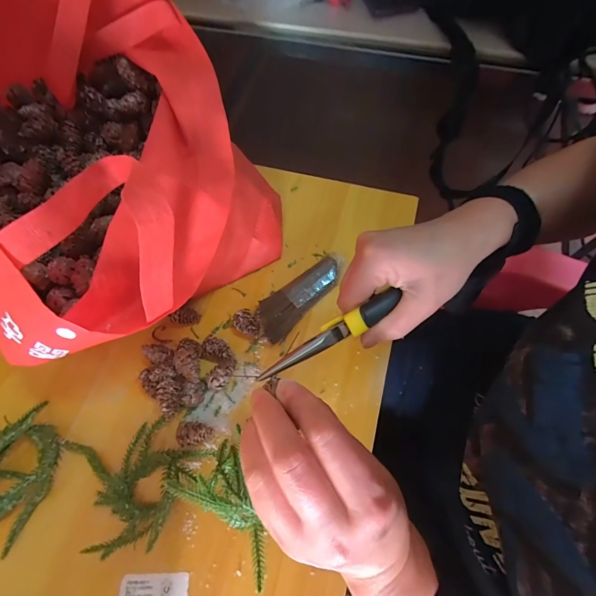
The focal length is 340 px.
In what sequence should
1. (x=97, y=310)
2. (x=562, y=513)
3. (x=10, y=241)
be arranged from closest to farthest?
(x=562, y=513) → (x=10, y=241) → (x=97, y=310)

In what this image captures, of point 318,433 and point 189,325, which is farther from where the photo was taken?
point 189,325

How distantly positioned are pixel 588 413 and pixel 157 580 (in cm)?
35.0

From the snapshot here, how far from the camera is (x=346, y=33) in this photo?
0.519 m

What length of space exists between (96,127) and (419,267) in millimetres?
392

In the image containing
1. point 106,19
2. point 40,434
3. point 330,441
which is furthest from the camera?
point 106,19

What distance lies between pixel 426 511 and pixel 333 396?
0.477 ft

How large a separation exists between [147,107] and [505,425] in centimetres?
44.8

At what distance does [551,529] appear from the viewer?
0.549ft

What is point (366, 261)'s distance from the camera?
22.1 centimetres

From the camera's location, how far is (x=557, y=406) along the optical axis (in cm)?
18.9

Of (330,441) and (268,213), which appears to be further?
(268,213)

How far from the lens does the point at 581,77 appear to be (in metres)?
0.464

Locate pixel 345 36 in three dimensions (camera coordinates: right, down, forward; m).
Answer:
(0.074, -0.404, 0.520)

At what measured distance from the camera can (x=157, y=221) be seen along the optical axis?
0.653 ft

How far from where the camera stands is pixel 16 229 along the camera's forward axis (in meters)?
0.209

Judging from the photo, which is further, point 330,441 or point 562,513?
point 562,513

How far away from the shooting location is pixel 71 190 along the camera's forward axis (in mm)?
249

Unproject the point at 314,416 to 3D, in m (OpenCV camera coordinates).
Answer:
(0.008, 0.055, 0.155)

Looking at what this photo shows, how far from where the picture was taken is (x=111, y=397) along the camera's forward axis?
358 millimetres

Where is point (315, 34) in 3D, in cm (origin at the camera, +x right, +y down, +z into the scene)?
(2.7, -40.6, 51.8)

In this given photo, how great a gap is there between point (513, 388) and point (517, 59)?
1.616ft

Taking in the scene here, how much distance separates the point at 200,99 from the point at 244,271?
0.584ft
